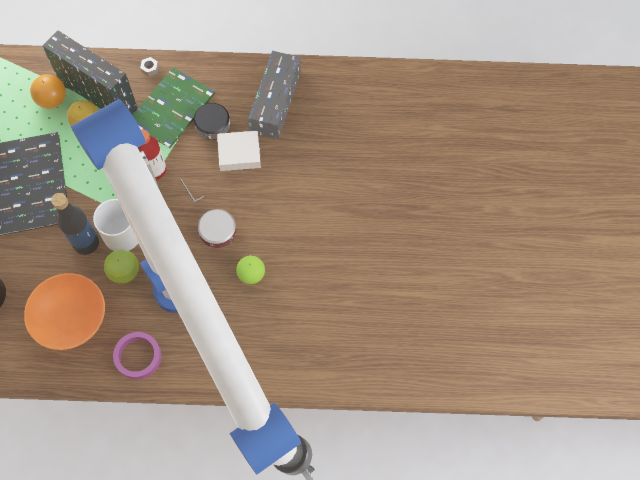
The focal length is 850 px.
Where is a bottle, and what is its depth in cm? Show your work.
Pixel: (75, 225)
Edge pixels: (62, 230), (85, 215)
Size in the image = √((85 - 62)² + (230 - 215)²) = 27 px
Actual size ≈ 5.6 cm
Distance = focal length · actual size / size in the image = 850 · 5.6 / 27 = 176.3 cm
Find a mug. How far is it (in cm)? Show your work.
Pixel: (114, 223)
Edge pixels: (102, 204), (124, 249)
Size in the image = √((124 - 102)² + (249 - 204)²) = 50 px
Actual size ≈ 11.3 cm
Distance = focal length · actual size / size in the image = 850 · 11.3 / 50 = 192.1 cm
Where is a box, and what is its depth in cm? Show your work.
Pixel: (275, 94)
Edge pixels: (261, 134), (288, 54)
Size in the image = √((288 - 261)² + (134 - 54)²) = 84 px
Actual size ≈ 20.7 cm
Distance = focal length · actual size / size in the image = 850 · 20.7 / 84 = 209.5 cm
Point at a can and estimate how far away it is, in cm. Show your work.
Pixel: (217, 228)
Edge pixels: (217, 209), (217, 247)
Size in the image = 247 - 209 = 38 px
Actual size ≈ 8.9 cm
Distance = focal length · actual size / size in the image = 850 · 8.9 / 38 = 199.1 cm
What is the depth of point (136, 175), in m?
1.22
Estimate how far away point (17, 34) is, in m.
2.90
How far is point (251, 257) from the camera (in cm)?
188.0
